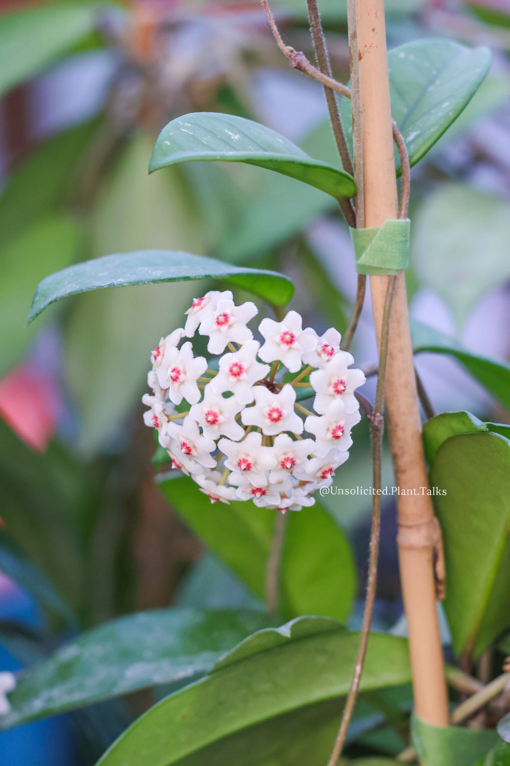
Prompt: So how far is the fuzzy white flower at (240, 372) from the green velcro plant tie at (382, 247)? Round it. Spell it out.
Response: Five centimetres

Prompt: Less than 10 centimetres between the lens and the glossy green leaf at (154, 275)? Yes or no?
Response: No

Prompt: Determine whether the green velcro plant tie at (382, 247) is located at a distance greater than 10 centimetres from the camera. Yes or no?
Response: Yes

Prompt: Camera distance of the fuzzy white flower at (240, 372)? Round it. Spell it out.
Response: Twenty-eight centimetres

